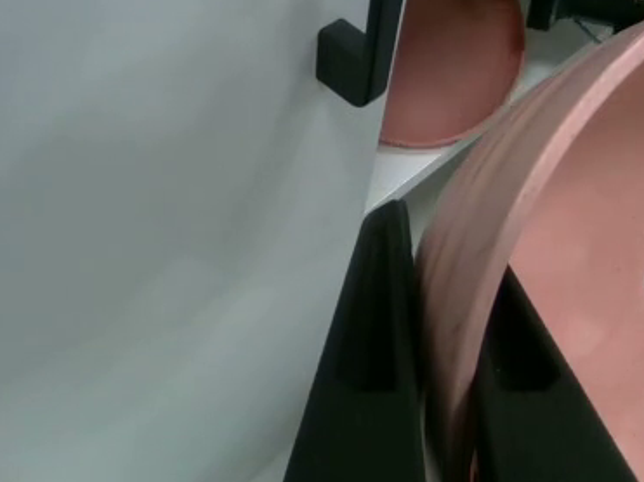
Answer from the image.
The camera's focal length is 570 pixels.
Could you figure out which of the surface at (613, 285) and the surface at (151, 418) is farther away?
the surface at (151, 418)
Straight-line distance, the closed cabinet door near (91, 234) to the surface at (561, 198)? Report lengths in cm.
approx. 12.4 cm
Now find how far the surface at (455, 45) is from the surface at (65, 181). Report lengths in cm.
approx. 35.2 cm
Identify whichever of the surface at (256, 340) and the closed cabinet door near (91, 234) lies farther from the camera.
the surface at (256, 340)
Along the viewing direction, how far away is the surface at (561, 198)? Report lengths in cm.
approx. 14.2 cm
